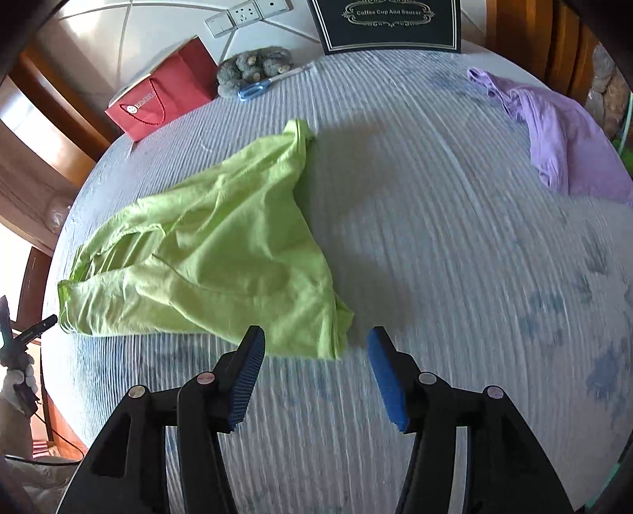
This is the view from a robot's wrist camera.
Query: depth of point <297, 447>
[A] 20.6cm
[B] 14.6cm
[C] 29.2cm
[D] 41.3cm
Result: B
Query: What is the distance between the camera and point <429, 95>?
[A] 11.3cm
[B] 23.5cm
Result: B
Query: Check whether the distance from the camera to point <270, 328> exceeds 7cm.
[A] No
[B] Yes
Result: B
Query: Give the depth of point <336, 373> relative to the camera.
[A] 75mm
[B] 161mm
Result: B
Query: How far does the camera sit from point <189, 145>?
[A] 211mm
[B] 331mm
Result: B
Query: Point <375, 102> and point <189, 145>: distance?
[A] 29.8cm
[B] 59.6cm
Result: A
